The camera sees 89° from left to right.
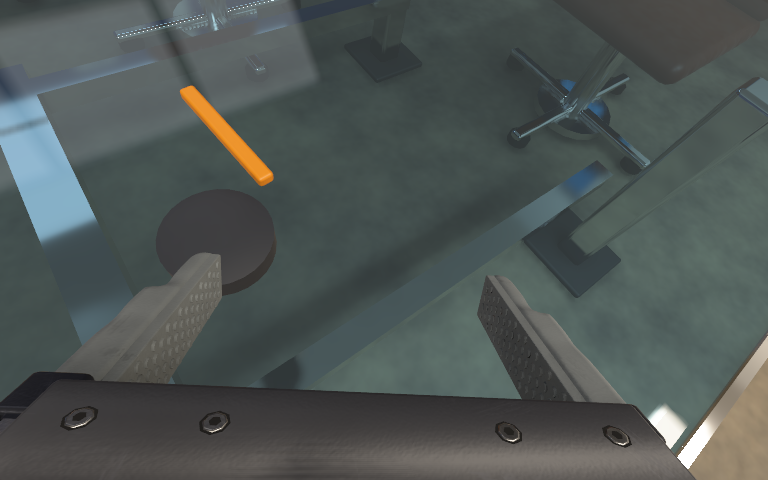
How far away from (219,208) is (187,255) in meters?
0.057

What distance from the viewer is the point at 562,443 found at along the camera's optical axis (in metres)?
0.068

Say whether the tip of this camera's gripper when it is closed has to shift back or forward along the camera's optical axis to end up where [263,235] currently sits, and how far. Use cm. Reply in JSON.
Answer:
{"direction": "forward", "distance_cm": 22.5}

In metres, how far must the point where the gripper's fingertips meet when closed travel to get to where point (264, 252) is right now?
0.242

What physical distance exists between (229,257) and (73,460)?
1.083 ft

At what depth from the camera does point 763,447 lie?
1.158m

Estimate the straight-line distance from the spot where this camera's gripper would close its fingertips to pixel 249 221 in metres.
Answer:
0.262

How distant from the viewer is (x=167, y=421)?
0.063 metres

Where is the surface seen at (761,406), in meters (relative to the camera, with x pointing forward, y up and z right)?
(1.220, -0.525, 1.189)

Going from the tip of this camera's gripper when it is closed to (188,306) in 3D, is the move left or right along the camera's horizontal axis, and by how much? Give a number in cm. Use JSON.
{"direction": "left", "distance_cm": 5.0}

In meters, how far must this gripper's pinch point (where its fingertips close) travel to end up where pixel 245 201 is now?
0.280

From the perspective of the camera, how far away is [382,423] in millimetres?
68

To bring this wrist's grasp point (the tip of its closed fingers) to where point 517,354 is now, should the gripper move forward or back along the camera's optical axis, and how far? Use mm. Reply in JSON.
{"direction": "back", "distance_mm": 32}

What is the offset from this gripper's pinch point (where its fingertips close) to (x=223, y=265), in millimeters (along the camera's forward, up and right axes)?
(202, -5, -139)

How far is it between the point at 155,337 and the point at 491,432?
0.088 metres

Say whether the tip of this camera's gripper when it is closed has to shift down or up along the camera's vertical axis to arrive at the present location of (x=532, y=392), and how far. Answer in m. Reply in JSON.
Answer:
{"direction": "down", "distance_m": 0.027}

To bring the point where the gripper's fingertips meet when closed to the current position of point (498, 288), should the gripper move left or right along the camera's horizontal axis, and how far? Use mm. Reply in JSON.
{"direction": "right", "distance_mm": 57}

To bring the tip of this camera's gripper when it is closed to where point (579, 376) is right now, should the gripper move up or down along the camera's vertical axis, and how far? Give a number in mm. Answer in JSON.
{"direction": "down", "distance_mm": 18}

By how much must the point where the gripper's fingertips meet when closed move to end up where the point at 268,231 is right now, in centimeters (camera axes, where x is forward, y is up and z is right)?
(22.9, 2.8, -10.5)

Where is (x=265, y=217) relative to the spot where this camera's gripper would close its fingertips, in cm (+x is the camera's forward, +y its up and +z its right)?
(23.6, 4.2, -11.0)
